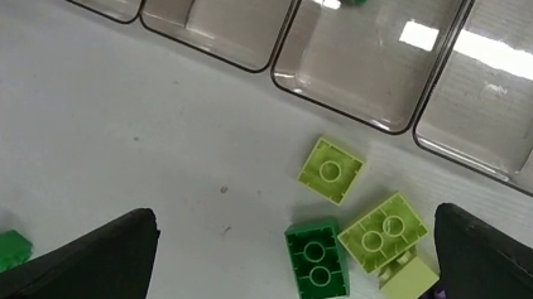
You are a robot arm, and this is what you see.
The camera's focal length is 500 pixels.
Does dragging the green brick at (392, 227) rightward take it away from the middle of the image?
A) no
B) yes
B)
Nudging the green brick at (392, 227) so it sits nearer the image's vertical centre line means moving it which way, left or right?
A) left
B) right
A)
